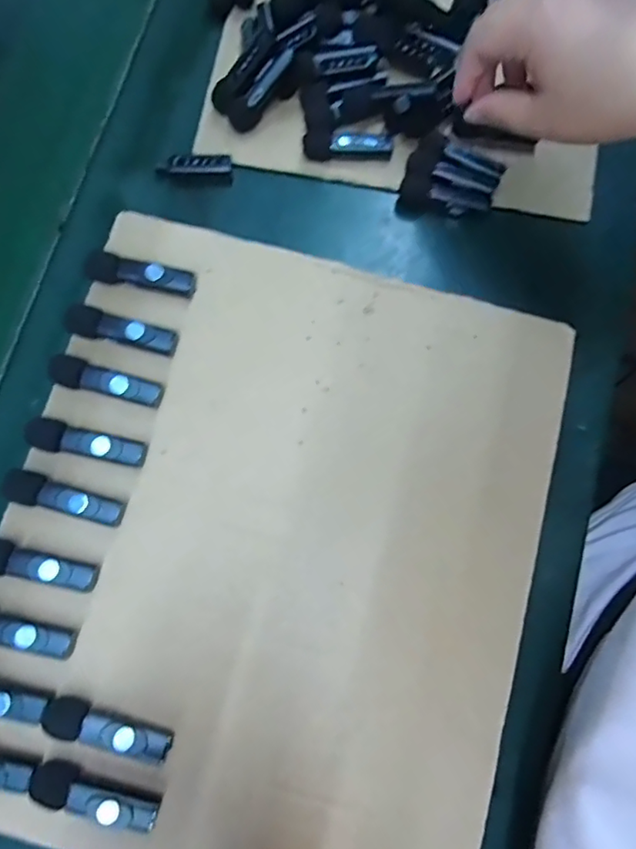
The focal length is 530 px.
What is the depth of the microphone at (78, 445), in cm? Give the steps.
Opposite edges: (25, 428), (145, 458)
Physical span parallel to the image plane ≈ 7.0 cm
Apparent span = √((145 − 25)² + (458 − 428)²) = 124 px
Distance from the camera = focal length × physical span ÷ apparent span = 530 × 7.0 ÷ 124 = 29.9 cm
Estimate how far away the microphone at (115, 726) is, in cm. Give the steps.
Opposite edges: (42, 712), (171, 747)
Physical span parallel to the image plane ≈ 6.9 cm
Apparent span = √((171 − 42)² + (747 − 712)²) = 134 px
Distance from the camera = focal length × physical span ÷ apparent span = 530 × 6.9 ÷ 134 = 27.3 cm
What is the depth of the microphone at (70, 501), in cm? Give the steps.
Opposite edges: (4, 482), (124, 512)
Physical span parallel to the image plane ≈ 6.9 cm
Apparent span = √((124 − 4)² + (512 − 482)²) = 124 px
Distance from the camera = focal length × physical span ÷ apparent span = 530 × 6.9 ÷ 124 = 29.5 cm
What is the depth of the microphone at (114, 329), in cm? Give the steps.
Opposite edges: (65, 316), (176, 348)
Physical span parallel to the image plane ≈ 6.8 cm
Apparent span = √((176 − 65)² + (348 − 316)²) = 116 px
Distance from the camera = focal length × physical span ÷ apparent span = 530 × 6.8 ÷ 116 = 31.1 cm
